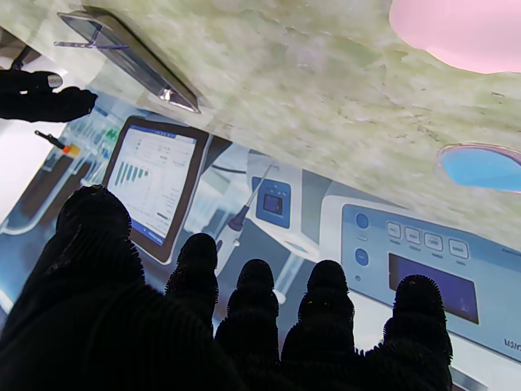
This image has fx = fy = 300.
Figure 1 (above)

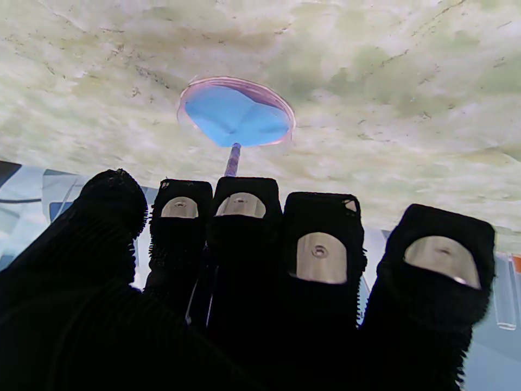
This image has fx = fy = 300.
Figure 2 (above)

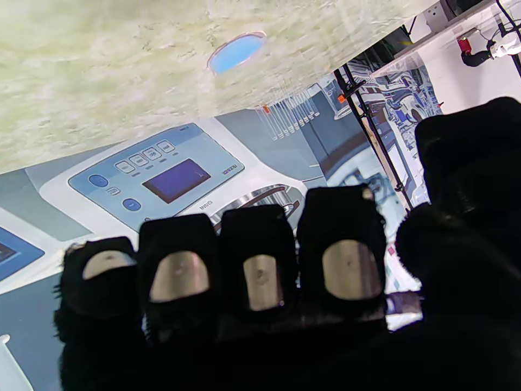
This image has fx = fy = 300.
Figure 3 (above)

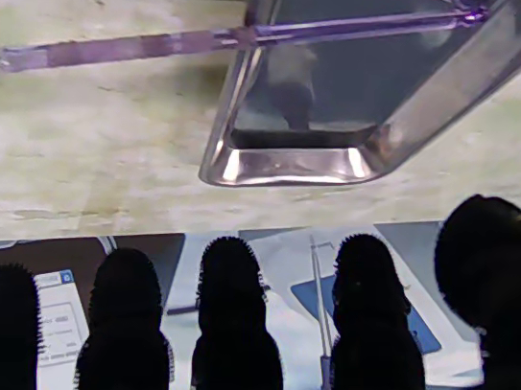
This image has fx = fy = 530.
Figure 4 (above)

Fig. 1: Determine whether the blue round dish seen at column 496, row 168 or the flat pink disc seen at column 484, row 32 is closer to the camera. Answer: The flat pink disc.
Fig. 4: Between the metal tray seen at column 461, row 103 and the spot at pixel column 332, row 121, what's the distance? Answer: 2.7 inches.
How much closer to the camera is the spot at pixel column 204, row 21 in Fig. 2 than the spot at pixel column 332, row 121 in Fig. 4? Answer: 5.4 inches.
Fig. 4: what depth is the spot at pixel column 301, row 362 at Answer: 20.5 inches.
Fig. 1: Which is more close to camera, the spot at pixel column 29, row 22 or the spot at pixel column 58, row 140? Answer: The spot at pixel column 29, row 22.
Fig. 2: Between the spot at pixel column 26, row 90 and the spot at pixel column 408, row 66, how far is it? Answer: 10.7 inches.
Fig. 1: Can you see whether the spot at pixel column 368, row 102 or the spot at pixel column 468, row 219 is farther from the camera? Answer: The spot at pixel column 468, row 219.
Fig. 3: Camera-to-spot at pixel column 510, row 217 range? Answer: 4.3 inches.
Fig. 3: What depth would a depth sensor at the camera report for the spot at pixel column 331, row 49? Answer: 25.0 inches.
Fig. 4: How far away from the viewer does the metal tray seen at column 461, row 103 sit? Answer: 9.2 inches.
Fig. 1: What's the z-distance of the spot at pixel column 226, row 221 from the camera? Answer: 27.7 inches.
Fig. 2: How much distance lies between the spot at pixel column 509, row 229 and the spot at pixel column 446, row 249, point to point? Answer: 12.4 inches.
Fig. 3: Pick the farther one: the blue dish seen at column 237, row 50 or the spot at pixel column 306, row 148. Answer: The spot at pixel column 306, row 148.
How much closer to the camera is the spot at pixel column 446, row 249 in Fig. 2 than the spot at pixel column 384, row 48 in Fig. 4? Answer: 5.8 inches.
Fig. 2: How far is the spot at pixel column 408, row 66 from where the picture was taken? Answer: 5.9 inches.
